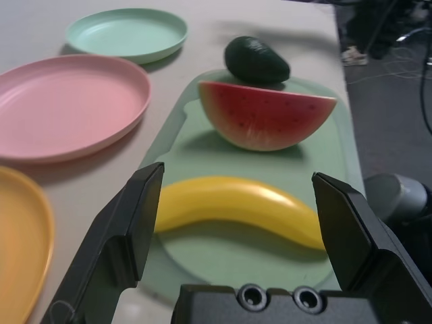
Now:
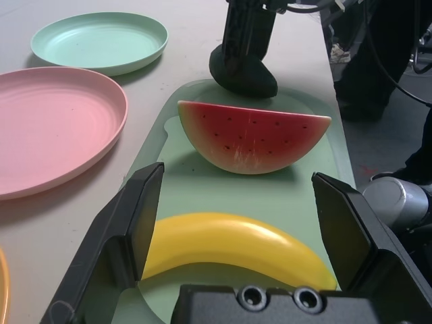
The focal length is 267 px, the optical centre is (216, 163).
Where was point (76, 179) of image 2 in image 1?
[105, 151]
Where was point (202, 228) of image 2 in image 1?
[216, 188]
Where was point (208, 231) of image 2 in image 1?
[222, 191]
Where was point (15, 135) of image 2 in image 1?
[52, 112]
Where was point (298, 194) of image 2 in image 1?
[305, 170]
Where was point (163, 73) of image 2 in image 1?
[183, 63]
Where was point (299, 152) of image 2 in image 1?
[306, 131]
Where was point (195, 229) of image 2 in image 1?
[211, 188]
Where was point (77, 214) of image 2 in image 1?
[107, 179]
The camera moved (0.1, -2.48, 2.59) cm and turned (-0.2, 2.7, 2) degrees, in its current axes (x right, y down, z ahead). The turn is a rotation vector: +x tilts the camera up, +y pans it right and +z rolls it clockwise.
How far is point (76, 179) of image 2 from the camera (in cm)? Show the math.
In image 1: (105, 151)
Lens distortion: small
Corrected for the turn = (105, 151) rotated by (0.2, -2.7, -2) degrees = (90, 154)
Shift in y = 154 - 179 = -25 px
Pixels from centre = 154 - 163 = -9 px
Depth = (focal length * move down - pixels from centre * move ahead) / shift = (267 * (-2.48) - (-9) * 2.59) / (-25) = (-662.16 - (-23.31)) / (-25) = -638.85 / (-25) = 25.6 cm
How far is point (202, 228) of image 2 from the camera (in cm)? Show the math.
In image 1: (216, 188)
Lens distortion: small
Corrected for the turn = (216, 188) rotated by (0.2, -2.7, -2) degrees = (204, 187)
Shift in y = 187 - 228 = -41 px
Pixels from centre = 187 - 163 = 24 px
Depth = (focal length * move down - pixels from centre * move ahead) / shift = (267 * (-2.48) - 24 * 2.59) / (-41) = (-662.16 - 62.16) / (-41) = -724.32 / (-41) = 17.7 cm
